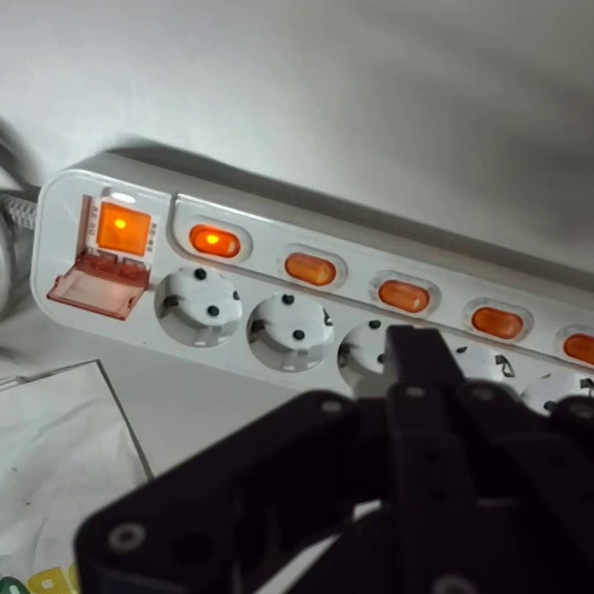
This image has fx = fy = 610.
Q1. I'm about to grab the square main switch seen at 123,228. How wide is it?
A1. 0.9 inches.

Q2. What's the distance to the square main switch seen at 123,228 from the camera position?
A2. 10.2 inches.

